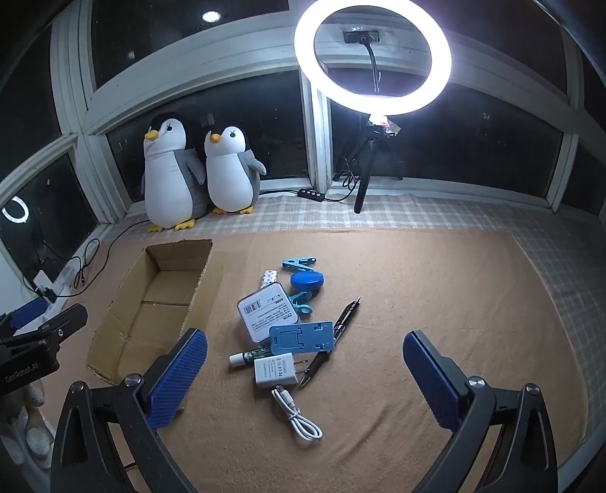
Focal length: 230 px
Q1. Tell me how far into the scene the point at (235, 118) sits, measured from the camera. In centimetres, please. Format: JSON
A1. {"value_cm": 47.8}

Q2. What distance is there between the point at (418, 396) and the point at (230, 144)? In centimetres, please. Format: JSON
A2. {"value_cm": 54.1}

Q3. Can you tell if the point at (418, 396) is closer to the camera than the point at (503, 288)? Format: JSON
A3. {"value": true}

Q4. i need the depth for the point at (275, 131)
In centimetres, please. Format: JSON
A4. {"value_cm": 50.8}

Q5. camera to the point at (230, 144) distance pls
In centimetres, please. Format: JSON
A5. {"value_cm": 42.9}

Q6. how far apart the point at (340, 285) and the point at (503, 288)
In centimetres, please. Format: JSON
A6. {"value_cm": 30.6}

